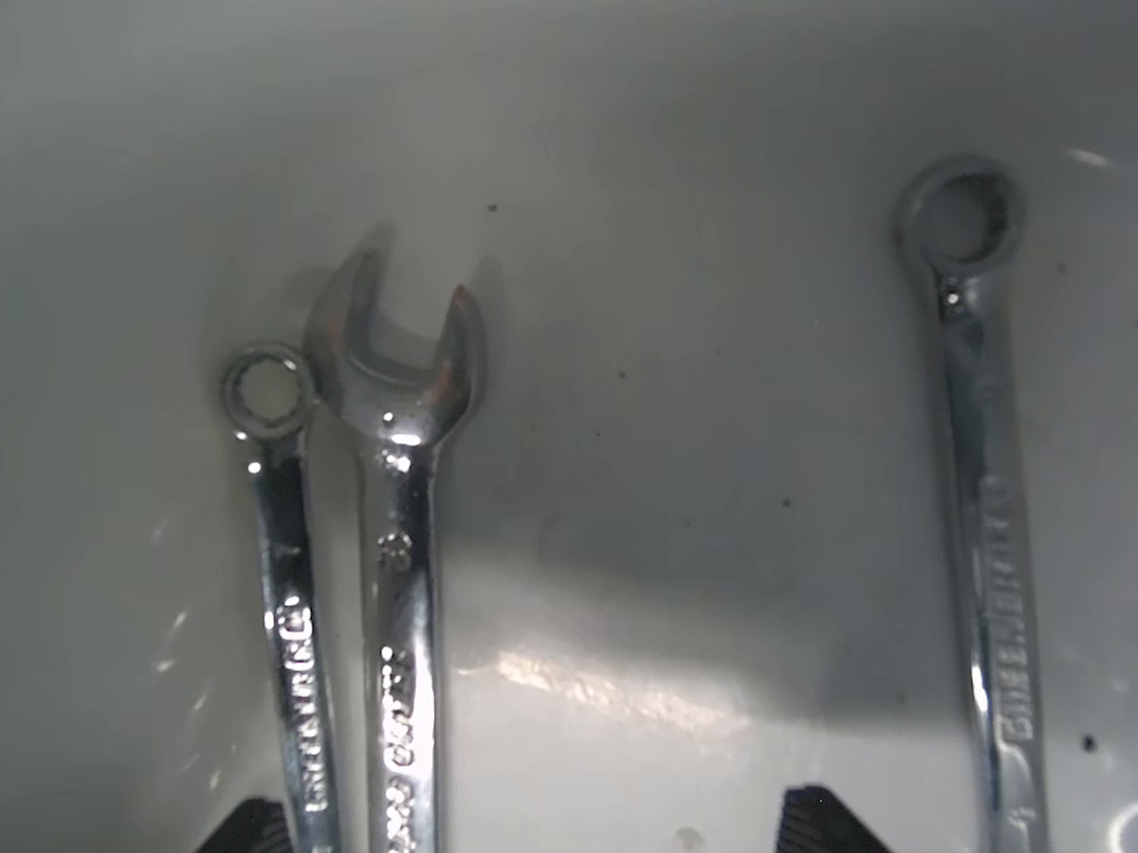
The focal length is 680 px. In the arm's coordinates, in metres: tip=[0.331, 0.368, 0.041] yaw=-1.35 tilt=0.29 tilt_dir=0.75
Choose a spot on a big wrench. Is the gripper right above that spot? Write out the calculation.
Big wrench: at (405, 602)
Going straight down, the gripper lands at: (535, 715)
Gap right in the image: about -0.022 m
Gap up in the image: about 0.018 m
Image right, in the arm's axes = (cos(yaw), sin(yaw)) = (cos(-1.35), sin(-1.35)) = (0.219, -0.976)
Image up, in the arm's axes = (-sin(yaw), cos(yaw)) = (0.976, 0.219)
Move = gap right * image right + gap up * image up = -0.022 * (0.219, -0.976) + 0.018 * (0.976, 0.219) = (0.013, 0.025) m
Goal = tip + move = (0.331, 0.368) + (0.013, 0.025) = (0.344, 0.393) m
Distance to move = sqrt(0.013^2 + 0.025^2) = 0.028 m
Lined up (within 0.02 m)? 0.028 >= 0.02, so no
